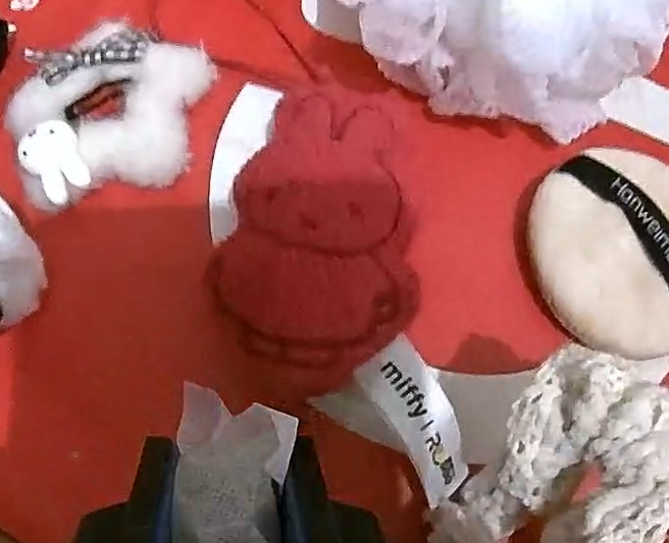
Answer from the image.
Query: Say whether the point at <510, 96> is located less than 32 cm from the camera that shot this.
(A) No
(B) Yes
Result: B
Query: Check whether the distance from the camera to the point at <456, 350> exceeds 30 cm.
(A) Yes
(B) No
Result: B
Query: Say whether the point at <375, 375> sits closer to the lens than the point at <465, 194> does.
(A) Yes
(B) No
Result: A
